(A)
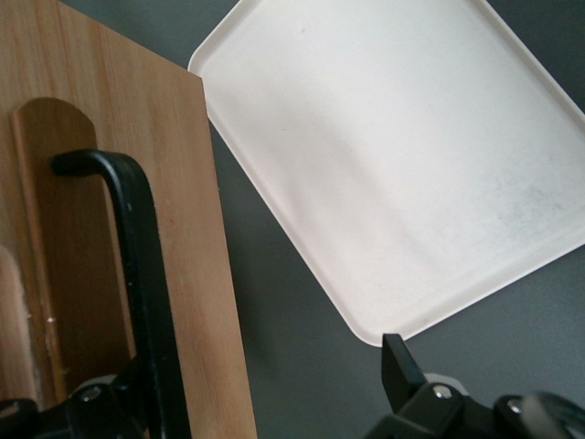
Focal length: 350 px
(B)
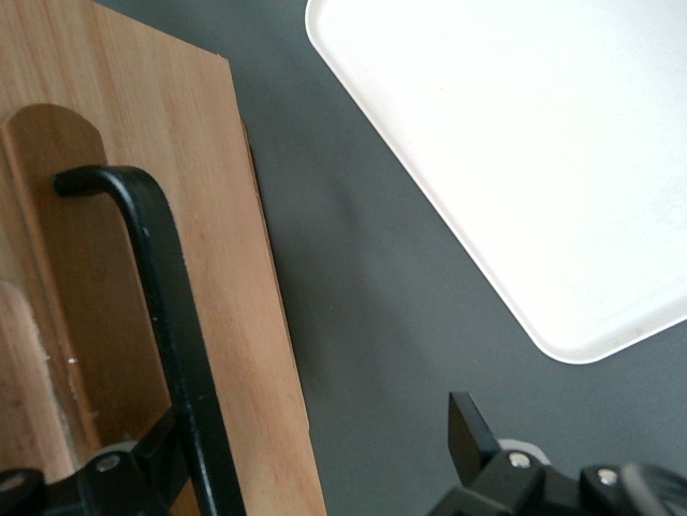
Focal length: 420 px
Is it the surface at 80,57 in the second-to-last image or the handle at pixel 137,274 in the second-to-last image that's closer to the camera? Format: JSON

{"answer": "handle at pixel 137,274 in the second-to-last image"}

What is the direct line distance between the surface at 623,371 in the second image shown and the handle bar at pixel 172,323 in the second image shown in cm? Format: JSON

{"answer_cm": 35.0}

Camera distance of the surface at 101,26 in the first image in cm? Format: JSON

{"answer_cm": 16.8}

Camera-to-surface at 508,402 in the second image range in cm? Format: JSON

{"answer_cm": 36.7}

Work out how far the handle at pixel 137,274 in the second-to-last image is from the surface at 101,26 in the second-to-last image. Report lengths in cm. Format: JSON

{"answer_cm": 13.2}

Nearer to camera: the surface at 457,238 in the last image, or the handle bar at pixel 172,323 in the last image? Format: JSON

{"answer": "handle bar at pixel 172,323 in the last image"}

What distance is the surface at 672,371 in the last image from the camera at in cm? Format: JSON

{"answer_cm": 31.4}

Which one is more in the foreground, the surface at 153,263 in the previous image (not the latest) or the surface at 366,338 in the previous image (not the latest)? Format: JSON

{"answer": "surface at 153,263 in the previous image (not the latest)"}

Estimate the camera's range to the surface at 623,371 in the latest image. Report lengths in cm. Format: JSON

{"answer_cm": 32.6}

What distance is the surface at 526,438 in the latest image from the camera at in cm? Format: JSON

{"answer_cm": 36.7}

